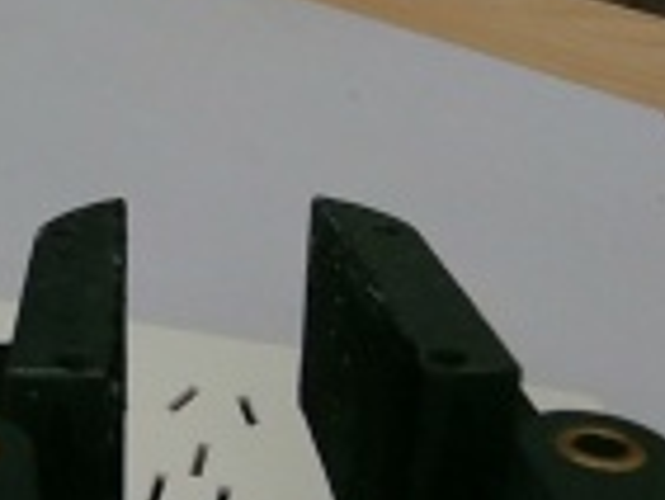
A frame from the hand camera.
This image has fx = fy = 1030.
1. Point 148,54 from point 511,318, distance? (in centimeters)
16.6 cm
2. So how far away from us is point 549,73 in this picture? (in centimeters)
39.4 cm
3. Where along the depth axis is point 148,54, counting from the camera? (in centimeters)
36.2 cm
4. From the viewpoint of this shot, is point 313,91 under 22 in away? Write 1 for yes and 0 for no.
1
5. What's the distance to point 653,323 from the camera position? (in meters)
0.275 m
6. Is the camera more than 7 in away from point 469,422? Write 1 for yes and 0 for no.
0
